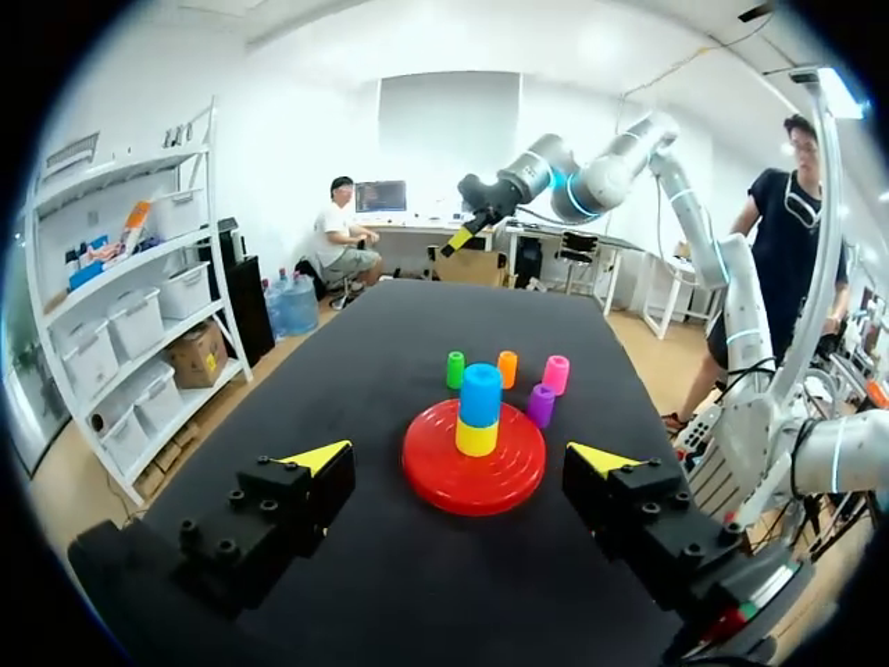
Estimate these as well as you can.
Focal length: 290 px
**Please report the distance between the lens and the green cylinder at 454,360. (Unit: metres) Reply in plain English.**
The depth is 0.436 m.

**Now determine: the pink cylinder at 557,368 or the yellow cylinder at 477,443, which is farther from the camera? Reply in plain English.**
The pink cylinder, I'd say.

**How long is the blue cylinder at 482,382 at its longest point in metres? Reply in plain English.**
0.063 m or so.

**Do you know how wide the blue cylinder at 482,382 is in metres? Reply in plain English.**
0.039 m wide.

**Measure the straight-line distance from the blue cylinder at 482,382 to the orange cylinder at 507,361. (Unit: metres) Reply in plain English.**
Just about 0.175 m.

